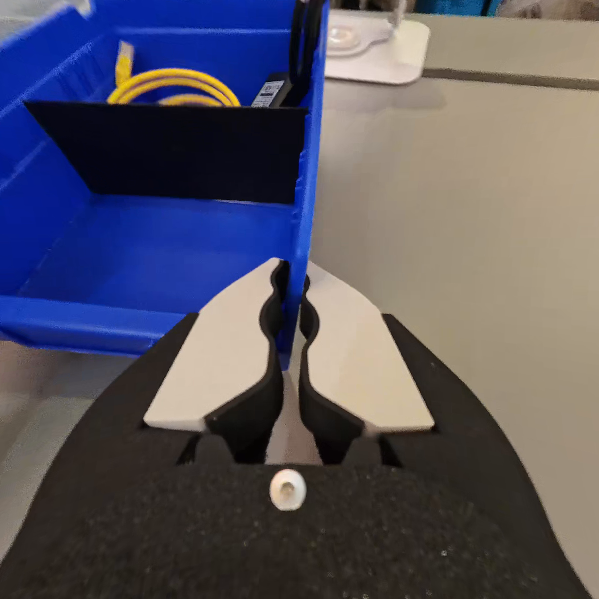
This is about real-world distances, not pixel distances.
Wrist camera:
Query: Measure how far the spot at x=474, y=302 and the spot at x=508, y=444 are from each other. Tell me briefly.
Result: Around 0.171 m, point to point.
Query: Distance from the spot at x=536, y=396 to the spot at x=101, y=435? Tell me briefly.
Result: I get 0.220 m.
Query: Is distance camera to the spot at x=101, y=435 smaller than 0.05 m?
Result: no
Query: Which has the lower depth value, the spot at x=39, y=228 or the spot at x=151, y=592? Tell me briefly.
Result: Should be the spot at x=151, y=592.
Query: distance camera the spot at x=536, y=396
Tell me briefly.
Result: About 0.181 m from the camera.
Query: what depth is the spot at x=474, y=302 at
Tell me briefly.
Result: About 0.211 m.
Query: How far off is the spot at x=65, y=31 from whoever took this picture? Tell me briefly.
Result: The depth is 0.218 m.
